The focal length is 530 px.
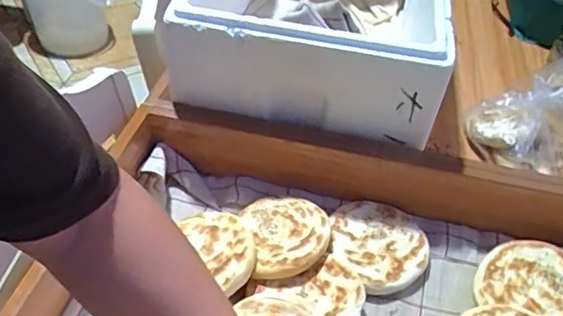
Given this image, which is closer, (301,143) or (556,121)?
(301,143)

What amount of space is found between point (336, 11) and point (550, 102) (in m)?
0.403

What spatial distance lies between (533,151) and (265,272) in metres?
0.462

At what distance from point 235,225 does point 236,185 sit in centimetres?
9.4

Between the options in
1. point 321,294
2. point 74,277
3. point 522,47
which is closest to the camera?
point 74,277

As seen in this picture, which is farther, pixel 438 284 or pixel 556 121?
pixel 556 121

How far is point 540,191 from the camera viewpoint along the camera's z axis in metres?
0.636

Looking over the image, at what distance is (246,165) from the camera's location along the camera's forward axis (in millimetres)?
689

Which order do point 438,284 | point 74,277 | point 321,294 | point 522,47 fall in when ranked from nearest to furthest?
1. point 74,277
2. point 321,294
3. point 438,284
4. point 522,47

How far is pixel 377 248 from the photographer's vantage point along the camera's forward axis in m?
0.635

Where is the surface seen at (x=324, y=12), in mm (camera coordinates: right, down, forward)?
(50, -171, 618)

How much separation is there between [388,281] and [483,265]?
130 mm

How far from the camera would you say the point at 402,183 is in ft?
2.151

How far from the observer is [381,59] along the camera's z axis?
0.599 m

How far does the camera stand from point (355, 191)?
68.4cm

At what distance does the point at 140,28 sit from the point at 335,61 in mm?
286

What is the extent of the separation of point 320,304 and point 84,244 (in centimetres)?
29.3

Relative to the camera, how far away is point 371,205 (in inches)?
26.70

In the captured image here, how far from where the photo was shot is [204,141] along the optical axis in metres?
0.675

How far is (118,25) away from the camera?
219.4 centimetres

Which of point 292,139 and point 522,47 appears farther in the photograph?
point 522,47

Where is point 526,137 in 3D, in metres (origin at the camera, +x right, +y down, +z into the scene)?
(0.360, -0.030, 0.773)

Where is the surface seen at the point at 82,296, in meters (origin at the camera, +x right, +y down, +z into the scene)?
(-0.137, 0.096, 0.362)
